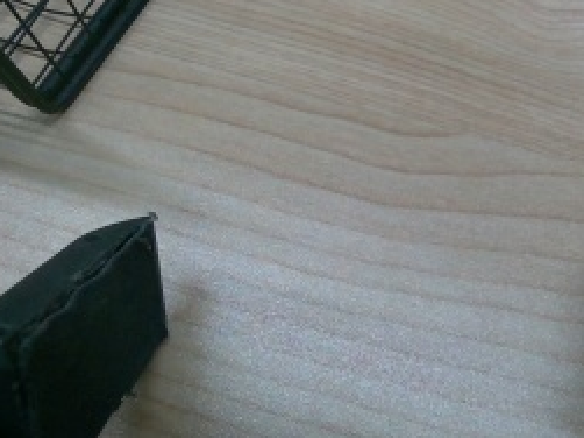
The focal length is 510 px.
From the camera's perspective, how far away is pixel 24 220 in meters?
0.116

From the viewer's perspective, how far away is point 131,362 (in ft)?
0.259

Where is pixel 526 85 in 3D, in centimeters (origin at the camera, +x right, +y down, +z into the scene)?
(5.7, -3.3, 11.6)

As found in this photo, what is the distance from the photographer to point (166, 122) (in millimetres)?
123

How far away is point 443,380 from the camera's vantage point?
0.091 metres

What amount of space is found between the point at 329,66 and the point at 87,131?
0.060m

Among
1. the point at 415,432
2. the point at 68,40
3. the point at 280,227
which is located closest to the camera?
the point at 415,432

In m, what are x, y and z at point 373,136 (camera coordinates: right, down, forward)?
(0.019, -0.019, 0.115)

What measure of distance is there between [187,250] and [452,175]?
5.9cm

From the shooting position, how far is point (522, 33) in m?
0.123

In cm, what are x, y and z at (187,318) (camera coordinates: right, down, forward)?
(-2.0, 1.9, 10.2)

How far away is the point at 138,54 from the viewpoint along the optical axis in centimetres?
13.3

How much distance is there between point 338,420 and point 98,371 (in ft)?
0.138

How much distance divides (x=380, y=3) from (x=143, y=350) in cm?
10.4

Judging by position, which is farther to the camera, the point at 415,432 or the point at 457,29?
the point at 457,29

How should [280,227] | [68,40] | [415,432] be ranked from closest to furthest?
[415,432] < [280,227] < [68,40]

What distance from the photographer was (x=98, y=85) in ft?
0.427

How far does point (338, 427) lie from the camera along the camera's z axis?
0.090 metres

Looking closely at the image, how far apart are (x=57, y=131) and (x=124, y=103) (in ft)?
0.054

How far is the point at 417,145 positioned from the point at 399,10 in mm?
43

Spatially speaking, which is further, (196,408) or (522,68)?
(522,68)

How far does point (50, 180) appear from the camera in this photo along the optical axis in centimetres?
12.0
